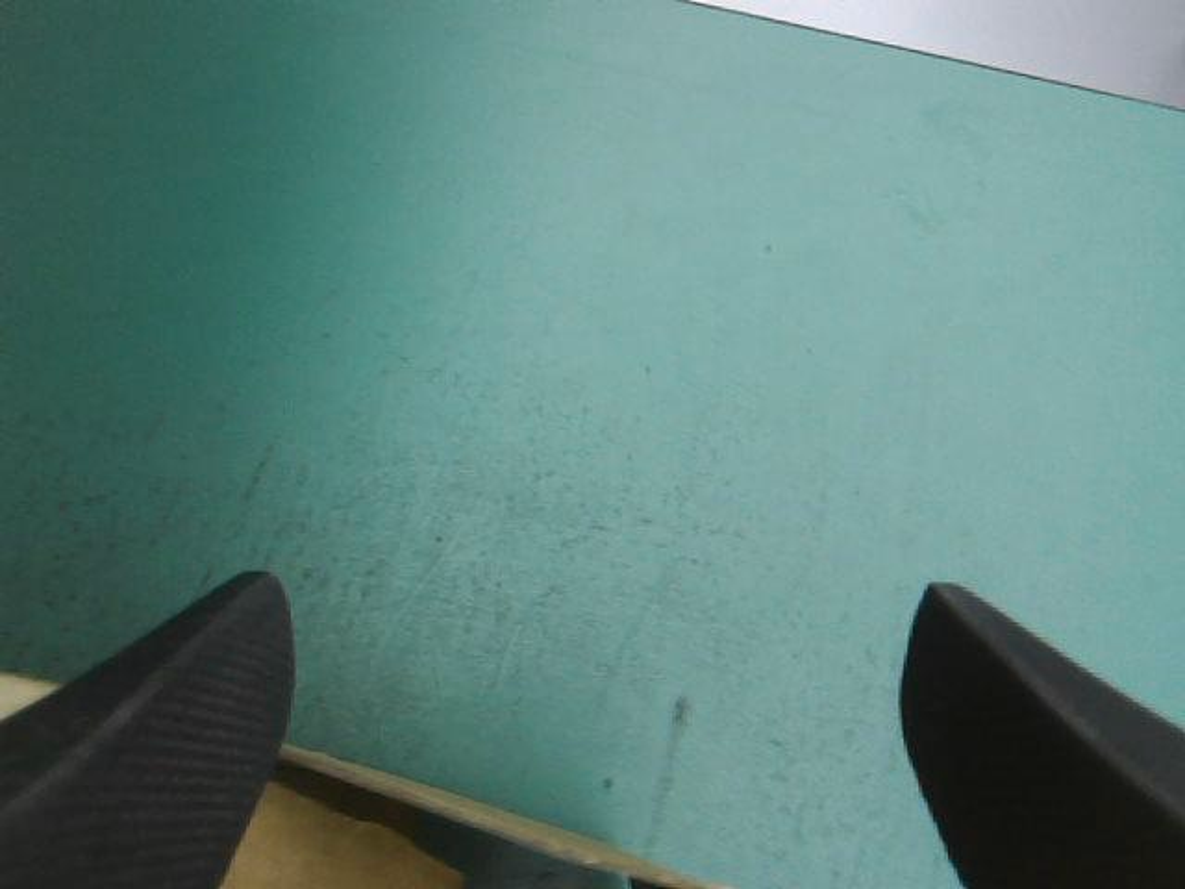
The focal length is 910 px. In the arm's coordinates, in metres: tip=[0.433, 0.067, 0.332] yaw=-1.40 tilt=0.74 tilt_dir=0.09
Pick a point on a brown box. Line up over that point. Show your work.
Brown box: pixel (336, 843)
Spot straight below the gripper: (534, 718)
Gap right in the picture: about -0.068 m
Gap up in the picture: about -0.043 m
Picture right, in the arm's axes = (cos(yaw), sin(yaw)) = (cos(-1.40), sin(-1.40)) = (0.170, -0.985)
Picture up, in the arm's axes = (-sin(yaw), cos(yaw)) = (0.985, 0.170)
Move = gap right * picture right + gap up * picture up = -0.068 * (0.170, -0.985) + (-0.043) * (0.985, 0.170) = (-0.054, 0.060) m
New position = tip + move = (0.433, 0.067) + (-0.054, 0.060) = (0.379, 0.127) m
Length of the move = sqrt((-0.054)^2 + 0.060^2) = 0.081 m
Already lined up (within 0.02 m)? 0.081 >= 0.02, so no
